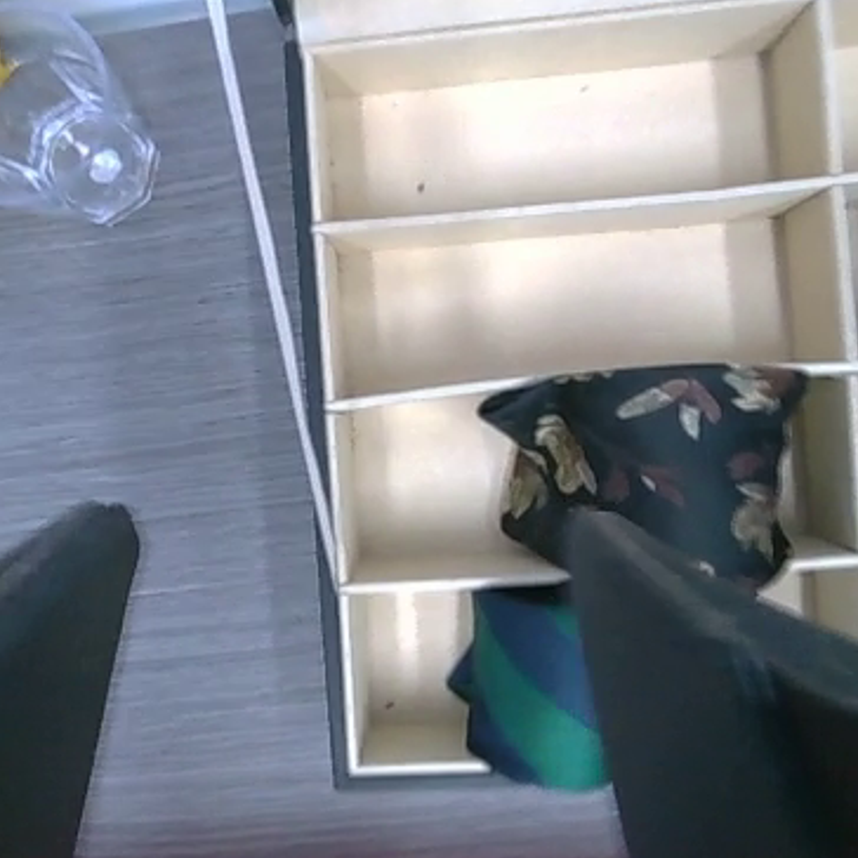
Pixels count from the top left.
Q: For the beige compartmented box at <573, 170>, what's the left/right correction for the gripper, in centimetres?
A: right 7.8 cm
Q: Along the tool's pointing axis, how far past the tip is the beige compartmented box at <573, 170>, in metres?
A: 0.198 m
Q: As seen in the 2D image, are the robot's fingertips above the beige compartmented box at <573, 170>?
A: no
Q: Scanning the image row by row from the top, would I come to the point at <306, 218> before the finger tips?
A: yes
